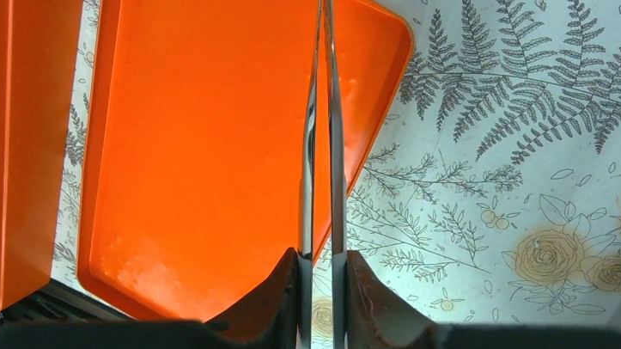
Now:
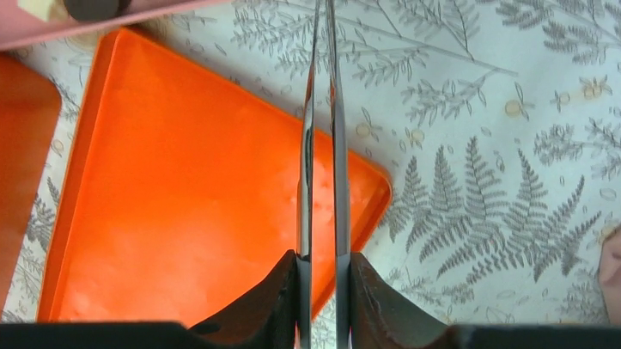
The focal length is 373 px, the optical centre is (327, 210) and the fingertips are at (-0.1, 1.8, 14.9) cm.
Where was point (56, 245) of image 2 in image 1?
[91, 164]
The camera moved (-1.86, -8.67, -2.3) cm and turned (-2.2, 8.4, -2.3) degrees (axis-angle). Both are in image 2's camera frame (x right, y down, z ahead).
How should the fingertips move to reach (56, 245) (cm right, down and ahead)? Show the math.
Same point in image 1: (91, 164)
Lens distortion: small
Corrected for the turn = (91, 164) rotated by (2.2, -8.4, 2.3) degrees = (7, 131)
Shift in y = 131 - 245 = -114 px
Pixels from centre = 131 - 210 = -79 px
Depth = (focal length × move down - pixels from centre × move ahead) / shift = (373 × (-8.67) - (-79) × (-2.3)) / (-114) = (-3233.91 - 181.7) / (-114) = -3415.61 / (-114) = 30.0 cm
Right of the camera ≈ -22.2 cm
Down from the camera ≈ 2.8 cm
Offset = (right, down, depth) - fingertips = (-22.2, 2.8, 30.0) - (-0.1, 1.8, 14.9) = (-22.1, 1.0, 15.1) cm
If I closed now, would that point be between the fingertips? no
